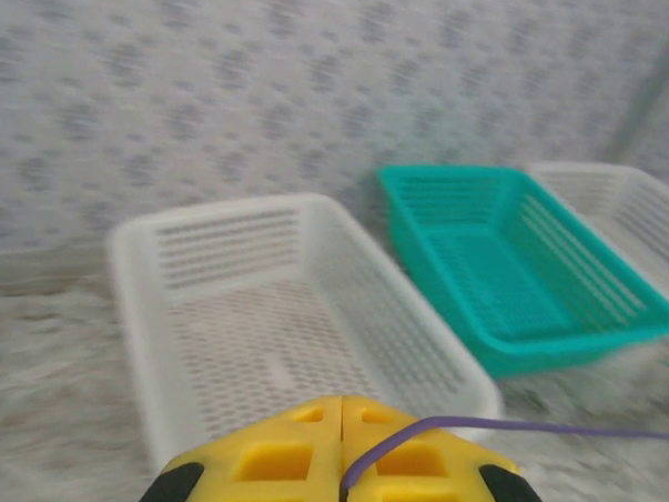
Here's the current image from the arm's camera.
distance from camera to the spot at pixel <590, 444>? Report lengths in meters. 0.453 m.
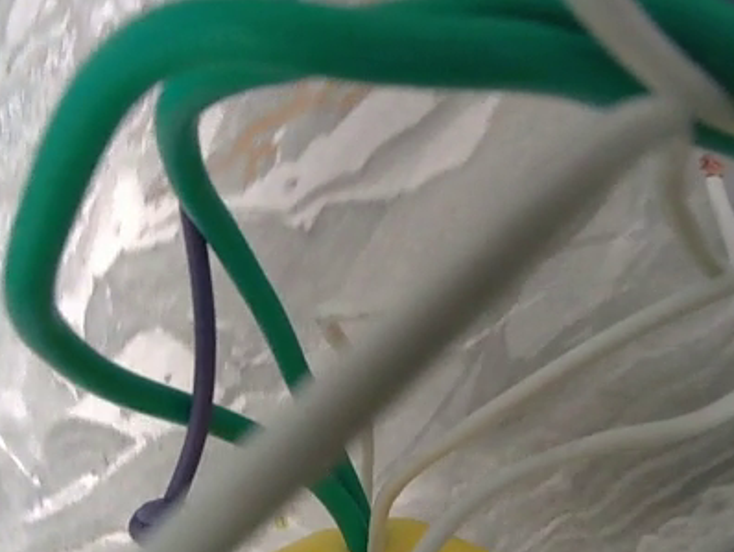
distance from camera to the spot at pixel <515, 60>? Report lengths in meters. 0.060 m.
